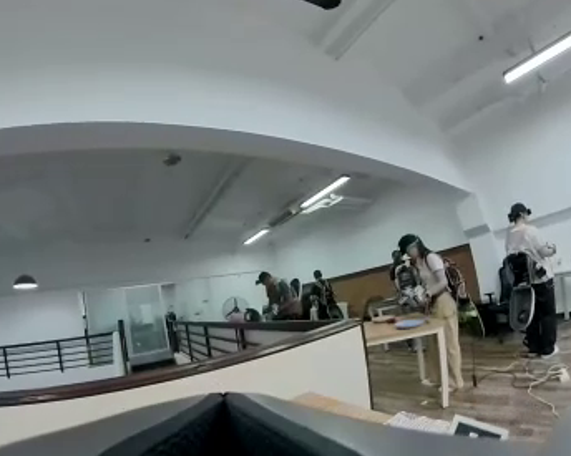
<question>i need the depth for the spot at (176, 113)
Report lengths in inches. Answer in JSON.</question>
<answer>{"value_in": 47.1}</answer>
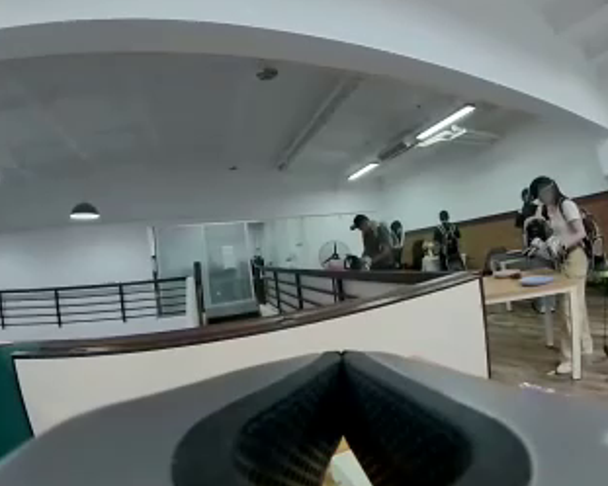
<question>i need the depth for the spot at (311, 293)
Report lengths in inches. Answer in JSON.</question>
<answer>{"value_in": 149.1}</answer>
